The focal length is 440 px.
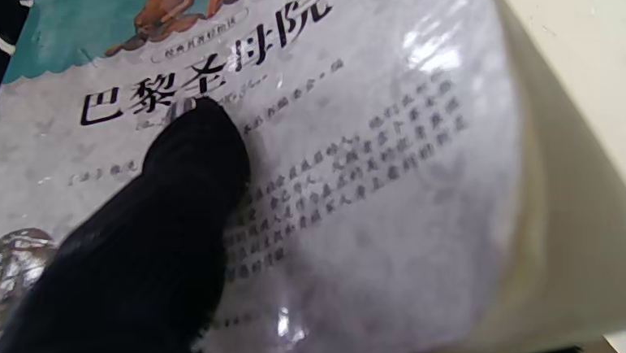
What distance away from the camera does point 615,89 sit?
252 mm

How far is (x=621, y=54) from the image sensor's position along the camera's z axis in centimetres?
23.4

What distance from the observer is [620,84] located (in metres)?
0.25

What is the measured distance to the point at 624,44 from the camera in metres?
0.23

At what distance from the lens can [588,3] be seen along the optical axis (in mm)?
232

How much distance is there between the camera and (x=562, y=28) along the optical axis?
25.7cm

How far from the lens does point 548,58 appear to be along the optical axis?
282 millimetres
